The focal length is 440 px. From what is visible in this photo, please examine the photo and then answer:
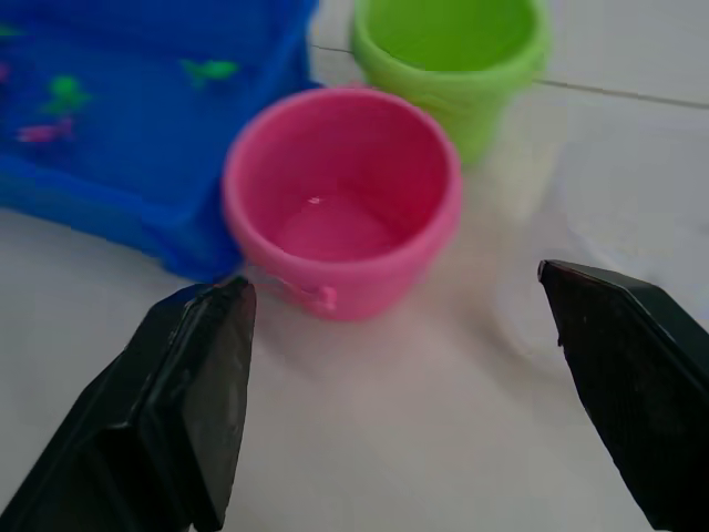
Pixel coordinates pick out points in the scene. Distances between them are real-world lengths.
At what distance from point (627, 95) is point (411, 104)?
0.23 m

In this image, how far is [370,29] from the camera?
25.5 centimetres

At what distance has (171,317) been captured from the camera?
69 mm

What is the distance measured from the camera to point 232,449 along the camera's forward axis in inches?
2.91

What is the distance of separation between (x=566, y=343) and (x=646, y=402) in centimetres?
2.5

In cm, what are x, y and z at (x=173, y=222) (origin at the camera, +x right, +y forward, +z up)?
(-8.1, 19.5, 1.8)

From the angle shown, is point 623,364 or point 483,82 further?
point 483,82

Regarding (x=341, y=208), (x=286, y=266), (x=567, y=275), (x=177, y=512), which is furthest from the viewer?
(x=341, y=208)

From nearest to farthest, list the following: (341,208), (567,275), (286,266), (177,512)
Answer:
(177,512)
(567,275)
(286,266)
(341,208)

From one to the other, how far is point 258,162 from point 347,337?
105 millimetres

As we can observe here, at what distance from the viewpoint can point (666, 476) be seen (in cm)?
6.2

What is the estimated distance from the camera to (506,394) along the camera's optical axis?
227 mm

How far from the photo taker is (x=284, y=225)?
260 millimetres

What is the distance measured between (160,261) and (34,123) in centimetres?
14.1

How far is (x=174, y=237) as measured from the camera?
0.21 meters

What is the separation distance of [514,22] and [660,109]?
6.27 inches

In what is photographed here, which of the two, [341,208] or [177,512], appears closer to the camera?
[177,512]

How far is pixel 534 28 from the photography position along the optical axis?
235 mm

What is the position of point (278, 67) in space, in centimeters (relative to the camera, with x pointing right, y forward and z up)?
(-4.1, 23.6, 10.6)

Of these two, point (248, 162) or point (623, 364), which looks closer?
point (623, 364)

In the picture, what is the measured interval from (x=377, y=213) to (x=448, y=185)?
72 millimetres

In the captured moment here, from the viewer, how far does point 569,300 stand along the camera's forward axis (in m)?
0.09

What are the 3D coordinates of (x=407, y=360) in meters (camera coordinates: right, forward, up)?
(0.029, 0.238, -0.054)
